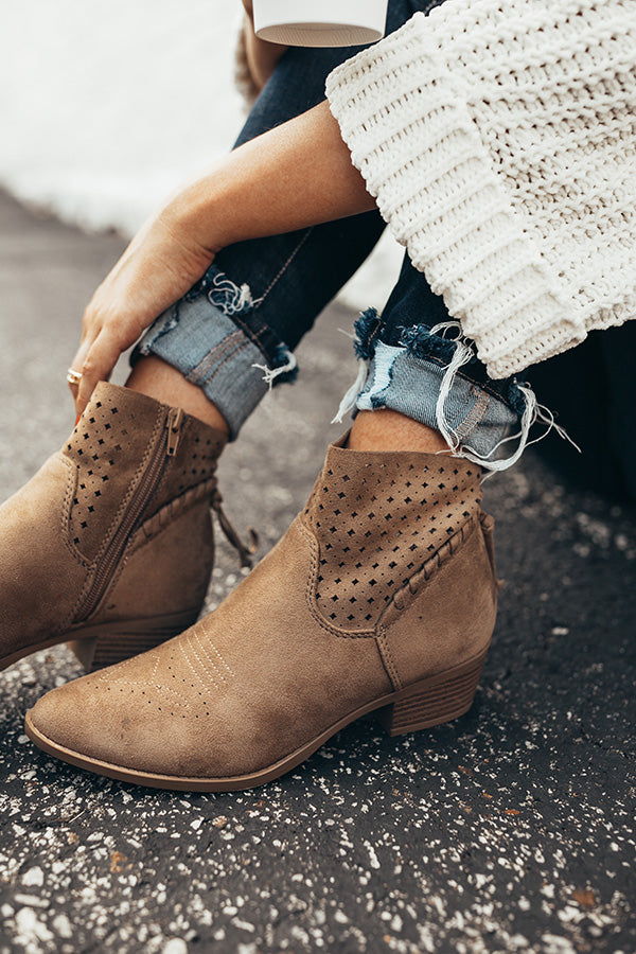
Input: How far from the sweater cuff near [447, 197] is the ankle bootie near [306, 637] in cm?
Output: 25.5
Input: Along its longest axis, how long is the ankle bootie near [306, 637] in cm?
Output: 27.2
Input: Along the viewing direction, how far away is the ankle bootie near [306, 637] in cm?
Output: 59.8
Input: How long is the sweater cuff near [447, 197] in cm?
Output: 18.8
